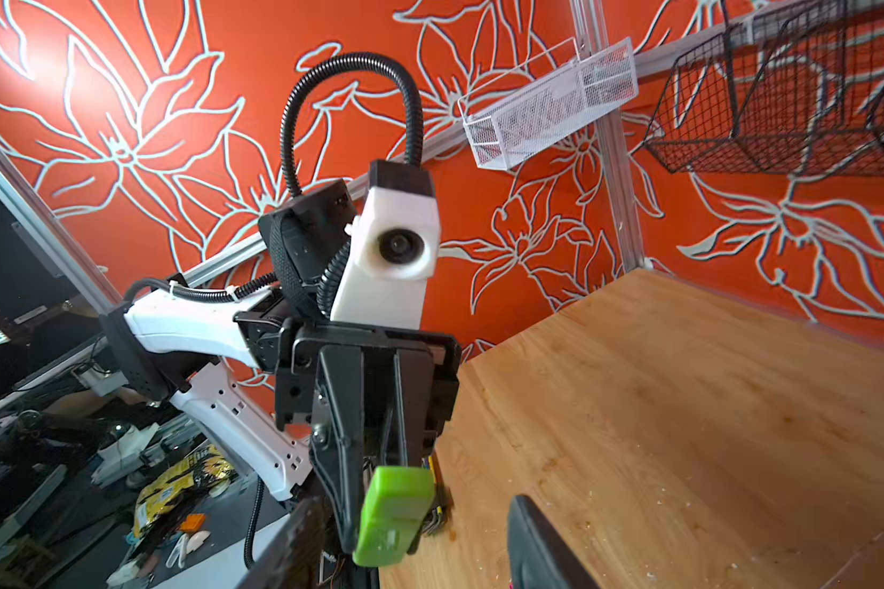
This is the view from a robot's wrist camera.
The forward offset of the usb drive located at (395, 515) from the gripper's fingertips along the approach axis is 1 centimetre.
